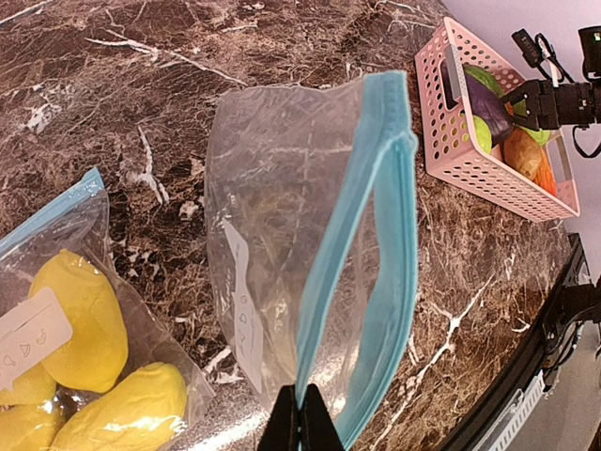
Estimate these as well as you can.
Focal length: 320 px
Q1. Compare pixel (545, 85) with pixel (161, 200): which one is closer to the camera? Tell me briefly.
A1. Should be pixel (161, 200).

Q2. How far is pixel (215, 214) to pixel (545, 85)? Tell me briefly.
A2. 41.7 cm

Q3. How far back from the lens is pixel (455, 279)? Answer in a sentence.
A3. The camera is 32.4 cm from pixel (455, 279).

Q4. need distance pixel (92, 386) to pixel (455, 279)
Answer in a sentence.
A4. My estimate is 34.9 cm.

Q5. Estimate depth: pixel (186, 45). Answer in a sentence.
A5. I'd estimate 26.7 cm.

